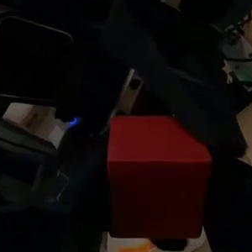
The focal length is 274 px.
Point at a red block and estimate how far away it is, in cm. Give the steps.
Location: (157, 171)
Opposite edges: (108, 178), (208, 178)
Size in pixels = 208 - 108 = 100 px
Physical size ≈ 3.0 cm
Depth = focal length · physical size / size in pixels = 274 · 3.0 / 100 = 8.2 cm
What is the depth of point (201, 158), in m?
0.08
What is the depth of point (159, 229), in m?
0.09
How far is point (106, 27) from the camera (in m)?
0.12
